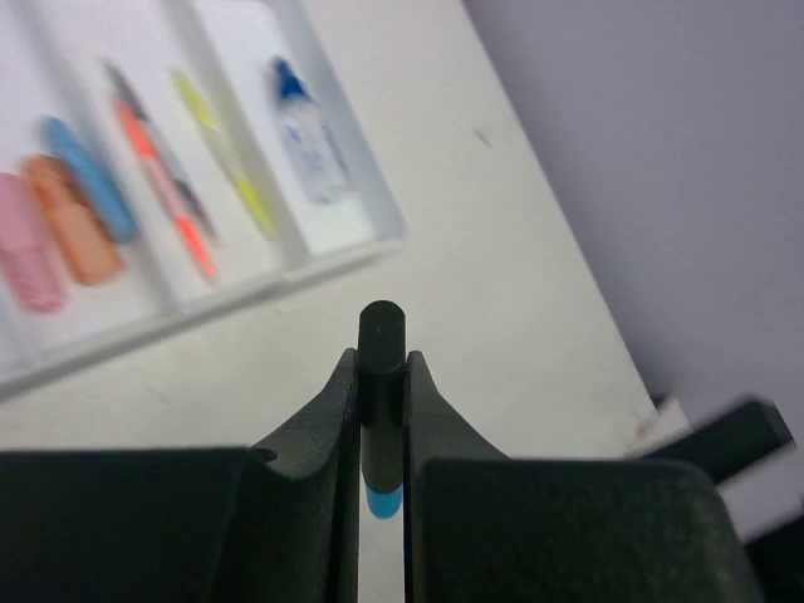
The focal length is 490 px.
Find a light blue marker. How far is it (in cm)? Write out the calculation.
Location: (92, 176)
Edge pixels: (47, 116), (132, 238)
Size in the image = sqrt((132 - 47)**2 + (238 - 116)**2) = 149 px
Actual size ~ 8.9 cm
Distance = focal length * actual size / size in the image = 490 * 8.9 / 149 = 29.3 cm
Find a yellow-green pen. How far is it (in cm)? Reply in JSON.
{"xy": [228, 156], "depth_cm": 38.0}
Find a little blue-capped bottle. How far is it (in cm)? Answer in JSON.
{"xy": [308, 132], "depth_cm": 41.6}
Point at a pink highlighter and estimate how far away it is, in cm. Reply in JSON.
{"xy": [25, 245], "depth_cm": 27.6}
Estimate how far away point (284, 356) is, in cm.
37.1
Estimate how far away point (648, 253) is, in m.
0.663
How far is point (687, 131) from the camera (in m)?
0.587
